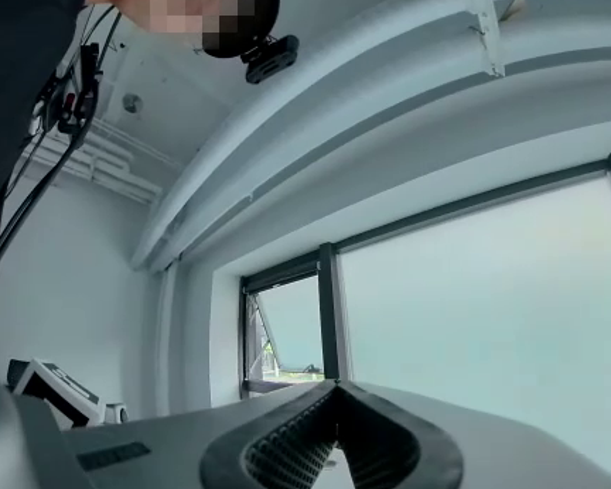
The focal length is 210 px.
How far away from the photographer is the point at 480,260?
0.768 m

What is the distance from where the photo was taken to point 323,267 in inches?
49.75

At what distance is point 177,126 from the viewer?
2.065 m

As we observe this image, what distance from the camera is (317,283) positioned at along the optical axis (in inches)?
53.74

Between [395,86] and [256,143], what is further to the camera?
[256,143]

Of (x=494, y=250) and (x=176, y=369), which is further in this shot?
(x=176, y=369)

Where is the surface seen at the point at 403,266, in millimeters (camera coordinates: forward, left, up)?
(1012, -499, -105)

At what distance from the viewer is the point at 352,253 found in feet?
4.085

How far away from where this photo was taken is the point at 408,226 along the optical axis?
1.012m

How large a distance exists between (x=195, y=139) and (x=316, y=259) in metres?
2.029

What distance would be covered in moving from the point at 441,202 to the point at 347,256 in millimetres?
609

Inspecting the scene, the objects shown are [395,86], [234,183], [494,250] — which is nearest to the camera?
[395,86]

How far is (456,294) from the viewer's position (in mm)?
799

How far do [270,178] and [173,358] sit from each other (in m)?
1.862

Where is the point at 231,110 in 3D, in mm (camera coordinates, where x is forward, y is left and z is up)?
(1964, 752, 1323)

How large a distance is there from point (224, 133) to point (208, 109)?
156.6cm

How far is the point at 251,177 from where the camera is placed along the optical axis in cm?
103.6

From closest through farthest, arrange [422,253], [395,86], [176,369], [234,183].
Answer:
[395,86] < [422,253] < [234,183] < [176,369]

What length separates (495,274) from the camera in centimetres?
70.4

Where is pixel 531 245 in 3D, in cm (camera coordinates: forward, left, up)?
(62.8, -95.7, 3.0)

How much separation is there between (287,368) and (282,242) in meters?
1.094

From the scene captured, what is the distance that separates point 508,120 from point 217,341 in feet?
6.831

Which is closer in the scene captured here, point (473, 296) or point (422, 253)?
point (473, 296)
